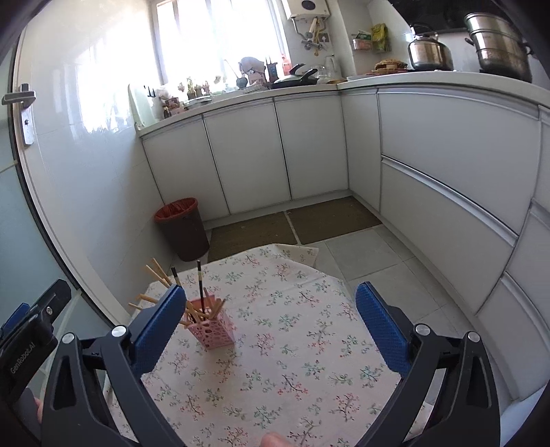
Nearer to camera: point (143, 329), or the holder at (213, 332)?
point (143, 329)
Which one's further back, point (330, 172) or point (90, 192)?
point (330, 172)
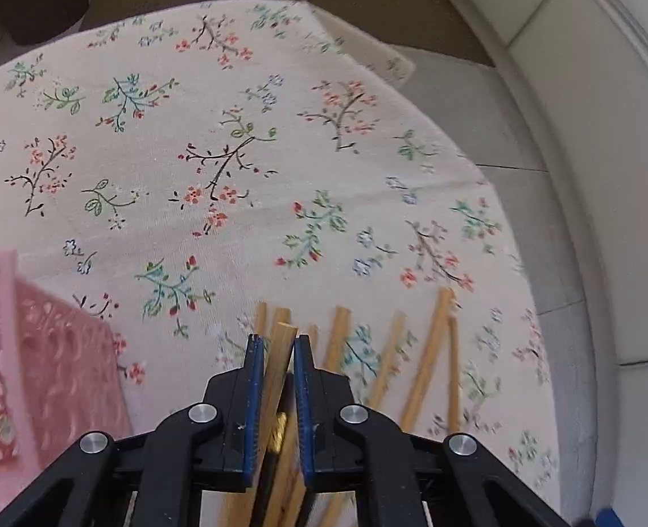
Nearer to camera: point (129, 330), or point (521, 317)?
point (129, 330)
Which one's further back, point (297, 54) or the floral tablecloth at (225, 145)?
point (297, 54)
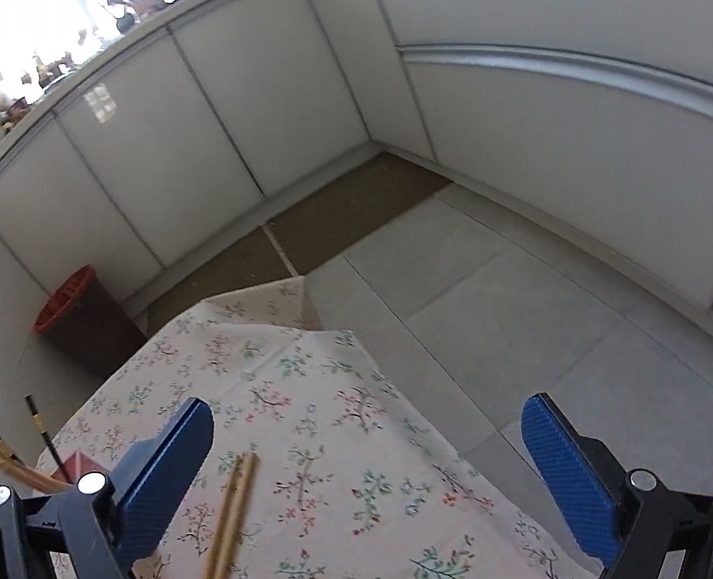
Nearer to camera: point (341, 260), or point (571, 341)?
point (571, 341)
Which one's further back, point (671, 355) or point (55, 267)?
point (55, 267)
